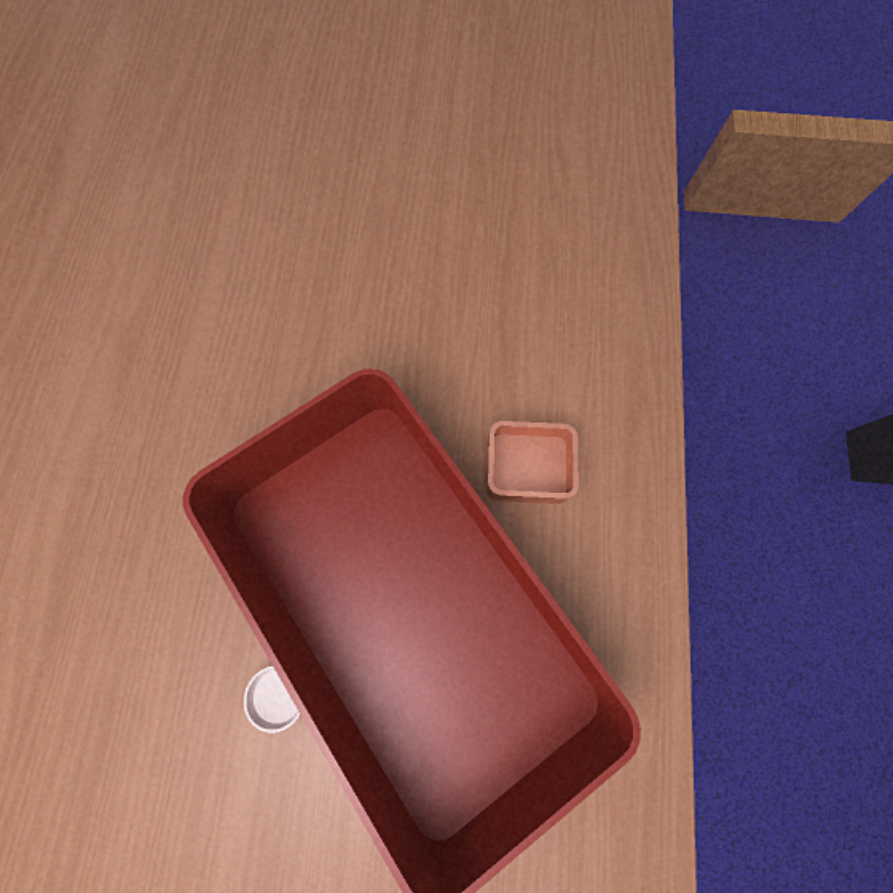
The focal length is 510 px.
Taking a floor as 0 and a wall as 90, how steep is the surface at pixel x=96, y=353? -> 0°
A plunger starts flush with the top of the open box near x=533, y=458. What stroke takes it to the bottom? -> 2.9 centimeters
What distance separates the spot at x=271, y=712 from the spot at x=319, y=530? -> 16.0 centimeters
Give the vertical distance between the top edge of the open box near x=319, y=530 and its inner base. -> 8.7 centimeters
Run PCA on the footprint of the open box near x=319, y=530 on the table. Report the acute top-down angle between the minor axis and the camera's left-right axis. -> 35°
